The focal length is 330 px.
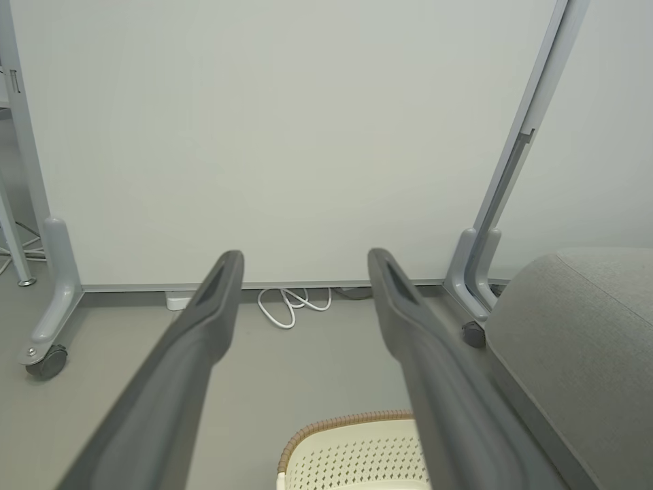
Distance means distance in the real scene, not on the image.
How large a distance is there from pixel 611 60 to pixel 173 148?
0.951 metres

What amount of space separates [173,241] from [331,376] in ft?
1.474

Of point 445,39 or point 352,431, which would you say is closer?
point 352,431

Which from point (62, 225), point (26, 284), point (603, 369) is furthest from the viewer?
point (26, 284)

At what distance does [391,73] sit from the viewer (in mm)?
639

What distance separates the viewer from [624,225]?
3.227 ft

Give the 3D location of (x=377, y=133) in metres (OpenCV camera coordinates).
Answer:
(0.107, -0.236, 0.694)

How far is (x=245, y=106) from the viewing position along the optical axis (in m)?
0.611

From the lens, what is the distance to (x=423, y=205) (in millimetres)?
811

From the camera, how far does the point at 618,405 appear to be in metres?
0.436

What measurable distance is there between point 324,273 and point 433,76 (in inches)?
19.87

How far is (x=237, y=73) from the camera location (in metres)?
0.581

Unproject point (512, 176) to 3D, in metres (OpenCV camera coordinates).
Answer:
(0.460, -0.169, 0.822)

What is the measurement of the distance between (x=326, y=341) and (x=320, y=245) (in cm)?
22.9

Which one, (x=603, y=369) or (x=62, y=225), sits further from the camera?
(x=62, y=225)

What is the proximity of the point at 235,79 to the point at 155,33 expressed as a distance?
0.144 m

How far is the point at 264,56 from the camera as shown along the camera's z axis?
0.576 meters

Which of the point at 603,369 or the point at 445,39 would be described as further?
the point at 445,39

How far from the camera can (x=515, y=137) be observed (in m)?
0.772

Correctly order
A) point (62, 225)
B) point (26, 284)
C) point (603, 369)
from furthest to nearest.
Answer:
point (26, 284) > point (62, 225) > point (603, 369)

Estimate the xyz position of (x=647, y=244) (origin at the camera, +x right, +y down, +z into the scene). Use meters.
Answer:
(1.023, -0.001, 1.048)

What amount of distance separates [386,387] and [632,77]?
89.6cm

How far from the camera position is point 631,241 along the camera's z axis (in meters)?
1.028
